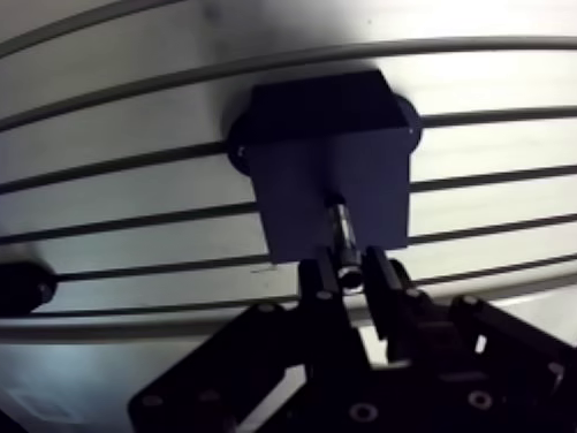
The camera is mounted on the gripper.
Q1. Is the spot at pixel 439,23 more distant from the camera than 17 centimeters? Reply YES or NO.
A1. YES

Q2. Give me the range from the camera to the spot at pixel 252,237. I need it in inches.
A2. The depth is 12.6 inches.

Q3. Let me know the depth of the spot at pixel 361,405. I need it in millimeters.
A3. Around 82 millimeters.

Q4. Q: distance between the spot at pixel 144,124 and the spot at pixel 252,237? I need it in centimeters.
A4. My estimate is 11.4 centimeters.

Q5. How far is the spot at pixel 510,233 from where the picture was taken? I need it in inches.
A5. I'd say 12.8 inches.

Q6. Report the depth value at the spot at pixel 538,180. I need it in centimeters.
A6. Approximately 29.1 centimeters.

